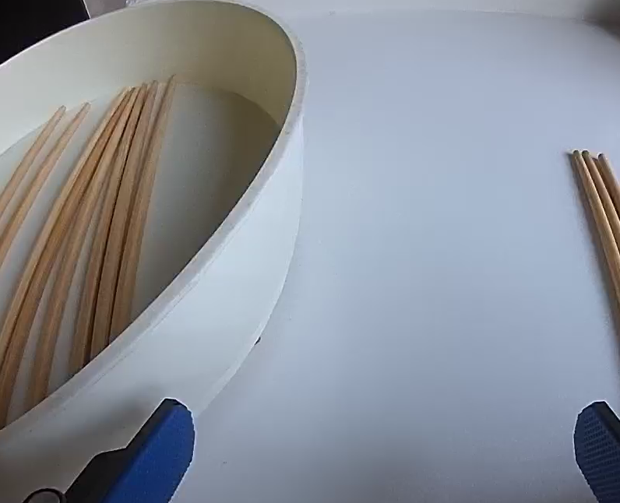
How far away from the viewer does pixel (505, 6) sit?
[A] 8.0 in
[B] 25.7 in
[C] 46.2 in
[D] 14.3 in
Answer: D
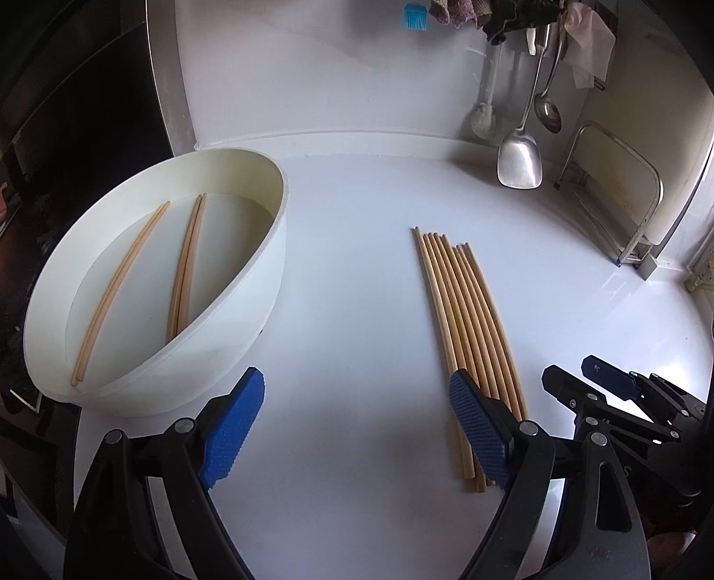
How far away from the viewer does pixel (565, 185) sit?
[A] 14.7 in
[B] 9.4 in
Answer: A
